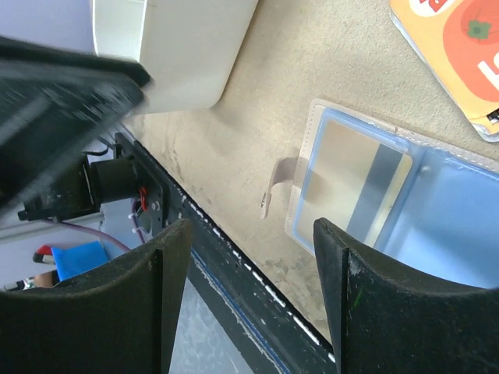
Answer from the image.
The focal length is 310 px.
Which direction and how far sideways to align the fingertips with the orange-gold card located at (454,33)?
Right by 0.080 m.
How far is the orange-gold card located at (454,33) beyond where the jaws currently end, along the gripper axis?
0.042 m.
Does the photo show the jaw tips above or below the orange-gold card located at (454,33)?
Below.
